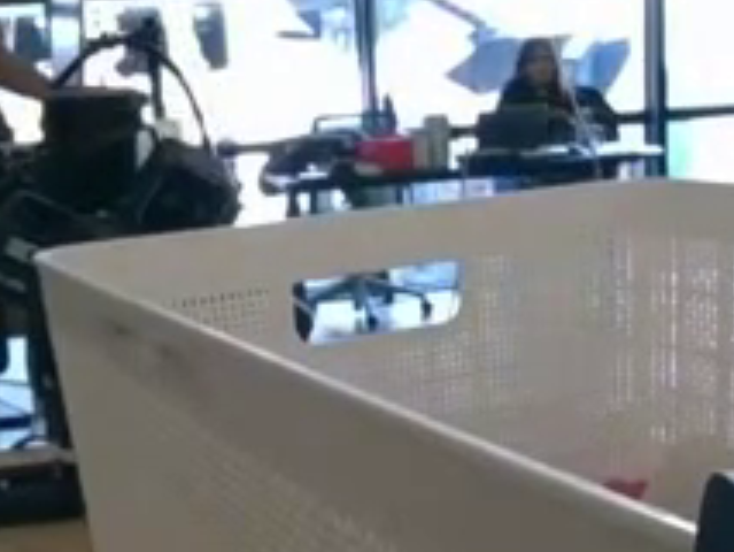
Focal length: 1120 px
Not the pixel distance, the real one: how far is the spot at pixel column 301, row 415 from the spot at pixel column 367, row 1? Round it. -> About 480 centimeters.
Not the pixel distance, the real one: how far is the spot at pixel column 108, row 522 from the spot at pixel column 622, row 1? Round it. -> About 499 centimeters.
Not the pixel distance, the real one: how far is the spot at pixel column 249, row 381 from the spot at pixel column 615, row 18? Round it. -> About 506 centimeters.
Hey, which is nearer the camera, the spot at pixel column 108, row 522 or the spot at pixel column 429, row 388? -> The spot at pixel column 108, row 522.
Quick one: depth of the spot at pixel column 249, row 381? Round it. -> About 22 centimeters.
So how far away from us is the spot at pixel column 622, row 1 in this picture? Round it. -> About 504 centimeters.
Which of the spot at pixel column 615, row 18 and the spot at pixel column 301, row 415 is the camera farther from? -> The spot at pixel column 615, row 18.
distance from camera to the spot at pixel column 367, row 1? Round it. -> About 486 centimeters.
